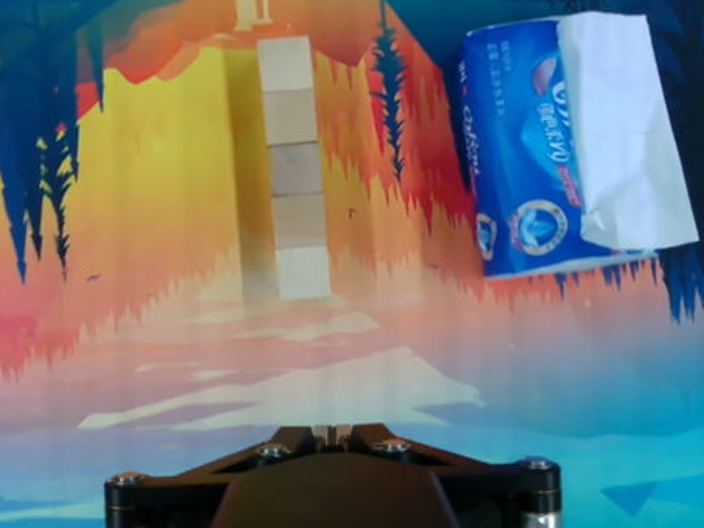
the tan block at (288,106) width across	0.029 meters
